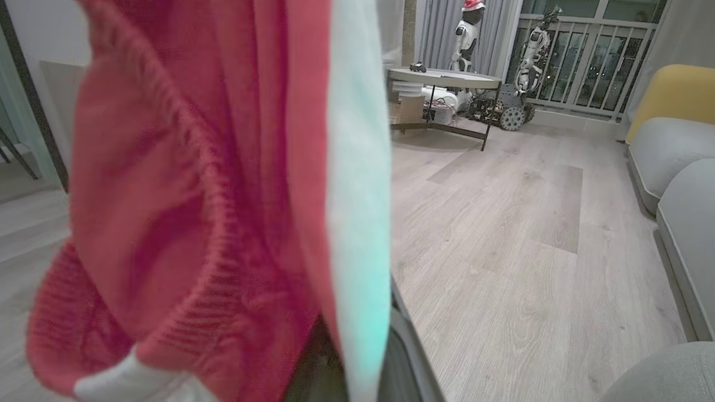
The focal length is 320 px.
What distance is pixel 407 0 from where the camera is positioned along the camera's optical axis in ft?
9.060

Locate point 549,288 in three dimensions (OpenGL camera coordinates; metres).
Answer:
(0.609, -0.276, -0.996)

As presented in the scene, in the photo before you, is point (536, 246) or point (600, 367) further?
point (536, 246)

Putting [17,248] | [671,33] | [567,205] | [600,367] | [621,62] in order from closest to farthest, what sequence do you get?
[600,367], [17,248], [567,205], [671,33], [621,62]

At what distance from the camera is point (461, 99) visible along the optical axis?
11.305 ft

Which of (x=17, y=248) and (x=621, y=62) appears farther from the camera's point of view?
(x=621, y=62)

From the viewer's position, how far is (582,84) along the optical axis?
3370mm

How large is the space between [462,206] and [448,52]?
2.641m

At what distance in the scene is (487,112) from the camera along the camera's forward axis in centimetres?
327.4

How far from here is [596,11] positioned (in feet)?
10.433

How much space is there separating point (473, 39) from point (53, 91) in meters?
3.209

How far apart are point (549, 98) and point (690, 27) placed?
1.245m

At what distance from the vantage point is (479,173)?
1898 mm

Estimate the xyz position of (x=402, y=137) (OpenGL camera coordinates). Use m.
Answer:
(0.354, 0.495, -2.517)

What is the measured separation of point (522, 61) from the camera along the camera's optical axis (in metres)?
3.020

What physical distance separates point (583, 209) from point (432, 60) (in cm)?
258.2

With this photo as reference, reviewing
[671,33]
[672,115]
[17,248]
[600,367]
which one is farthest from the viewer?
[671,33]

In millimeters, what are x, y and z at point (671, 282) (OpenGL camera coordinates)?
(1072, -279, -1047)

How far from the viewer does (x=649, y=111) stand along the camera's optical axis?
231.7 centimetres

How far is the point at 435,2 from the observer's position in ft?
11.276

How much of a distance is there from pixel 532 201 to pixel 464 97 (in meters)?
2.193

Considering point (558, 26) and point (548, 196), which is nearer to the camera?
point (548, 196)

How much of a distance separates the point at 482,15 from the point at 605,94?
1.533 metres
